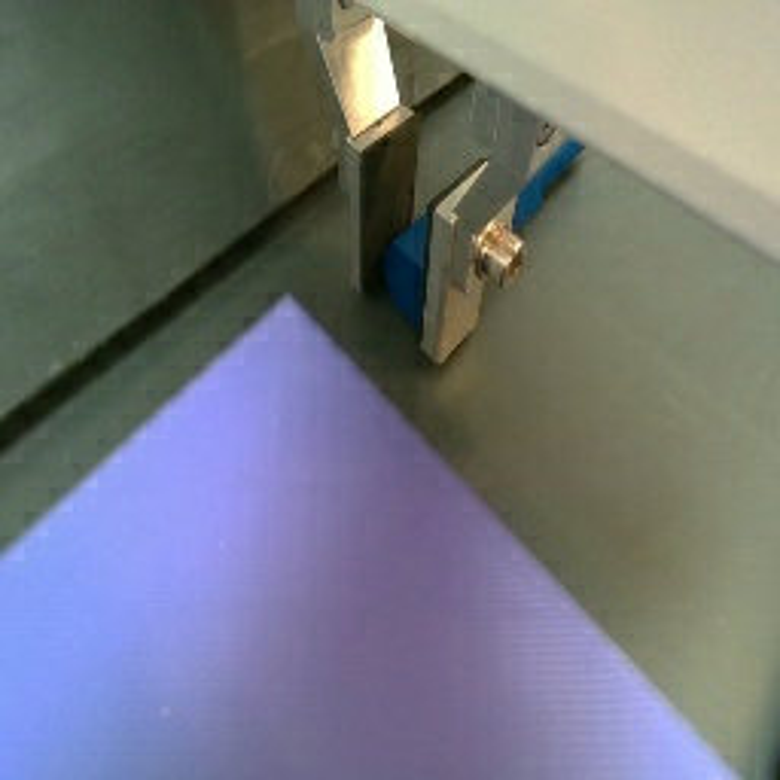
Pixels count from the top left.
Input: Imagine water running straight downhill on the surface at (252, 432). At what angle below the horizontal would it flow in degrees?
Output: 0°.
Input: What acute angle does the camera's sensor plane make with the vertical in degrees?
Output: 54°.
